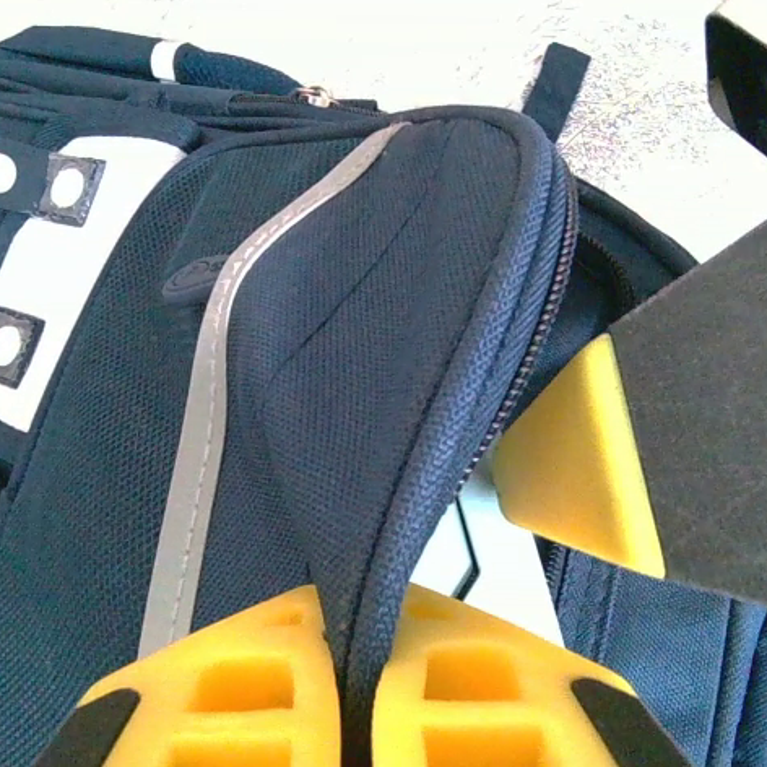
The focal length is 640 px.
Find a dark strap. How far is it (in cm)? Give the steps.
Position in the image: (551, 99)
Edges: (535, 83), (574, 99)
Size in pixels = sqrt((574 - 535)^2 + (99 - 83)^2) = 42 px
Real size: about 2.4 cm
Depth = focal length * real size / size in pixels = 640 * 2.4 / 42 = 36.6 cm
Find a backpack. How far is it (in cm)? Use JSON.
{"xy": [359, 332], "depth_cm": 9.9}
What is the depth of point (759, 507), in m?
0.079
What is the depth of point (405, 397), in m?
0.083
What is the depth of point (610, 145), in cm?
34.6
